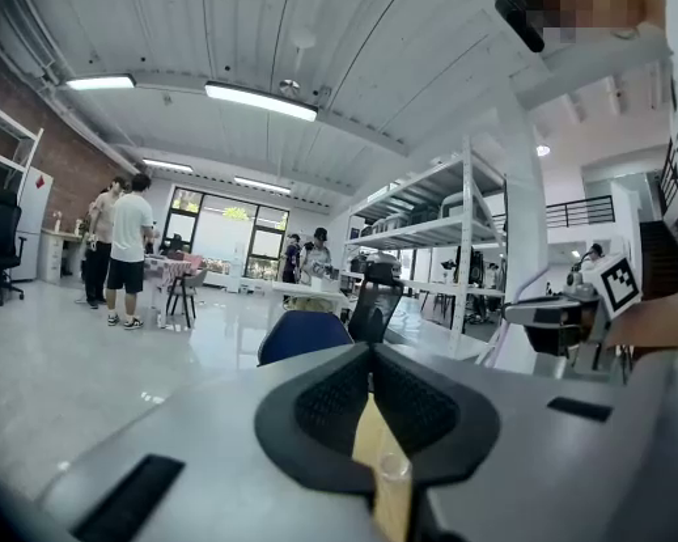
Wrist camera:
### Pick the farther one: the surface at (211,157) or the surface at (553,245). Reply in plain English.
It would be the surface at (553,245).

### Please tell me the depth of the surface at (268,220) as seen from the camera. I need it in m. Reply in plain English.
Approximately 5.0 m.

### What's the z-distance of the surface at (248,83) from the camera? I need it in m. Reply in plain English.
Close to 1.7 m.

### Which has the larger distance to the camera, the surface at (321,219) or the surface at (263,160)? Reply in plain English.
It would be the surface at (321,219).

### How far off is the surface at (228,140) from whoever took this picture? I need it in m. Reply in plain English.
2.9 m or so.

